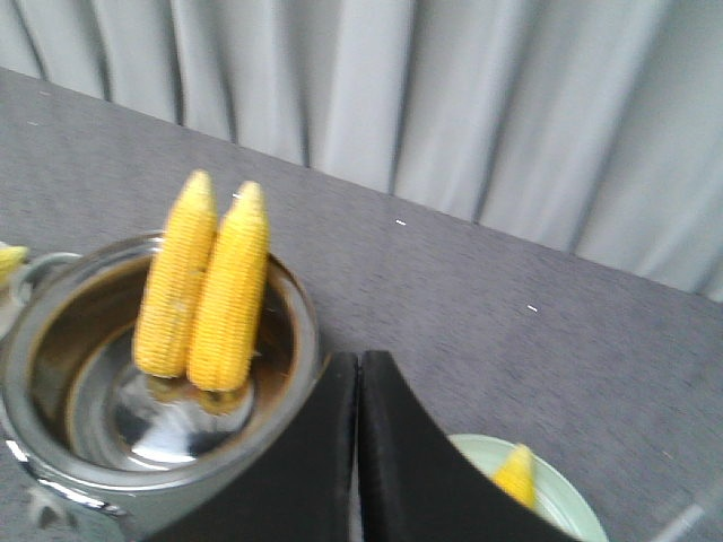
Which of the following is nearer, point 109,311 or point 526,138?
point 109,311

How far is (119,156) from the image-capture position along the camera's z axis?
30.95 inches

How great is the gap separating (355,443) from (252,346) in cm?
40.4

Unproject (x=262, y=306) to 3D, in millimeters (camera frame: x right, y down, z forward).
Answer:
(-85, 47, 504)

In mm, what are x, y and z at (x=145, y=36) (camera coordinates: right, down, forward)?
(-285, -294, 763)

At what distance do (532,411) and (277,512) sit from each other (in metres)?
0.539

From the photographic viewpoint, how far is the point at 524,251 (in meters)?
0.718

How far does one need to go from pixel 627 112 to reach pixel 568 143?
2.76 inches

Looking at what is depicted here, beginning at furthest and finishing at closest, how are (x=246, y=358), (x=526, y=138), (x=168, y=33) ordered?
(x=168, y=33) > (x=526, y=138) > (x=246, y=358)

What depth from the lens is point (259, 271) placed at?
18.43 inches

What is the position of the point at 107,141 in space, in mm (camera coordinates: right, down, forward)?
(-355, -161, 808)

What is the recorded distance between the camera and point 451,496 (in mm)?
68

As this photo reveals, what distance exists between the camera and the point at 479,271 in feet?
2.251

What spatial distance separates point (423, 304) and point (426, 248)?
0.093 metres

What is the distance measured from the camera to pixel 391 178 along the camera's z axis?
76.7cm

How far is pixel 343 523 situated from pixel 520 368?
563 millimetres

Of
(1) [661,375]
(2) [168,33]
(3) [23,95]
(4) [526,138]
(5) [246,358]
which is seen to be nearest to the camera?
(5) [246,358]

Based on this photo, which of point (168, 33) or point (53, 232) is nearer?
point (53, 232)

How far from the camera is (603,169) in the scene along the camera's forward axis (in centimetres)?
64.9

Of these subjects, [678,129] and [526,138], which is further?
[526,138]

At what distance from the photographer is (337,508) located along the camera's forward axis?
0.210ft

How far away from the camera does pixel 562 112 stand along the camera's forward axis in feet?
2.068

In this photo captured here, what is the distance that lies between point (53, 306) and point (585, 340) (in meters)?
0.526
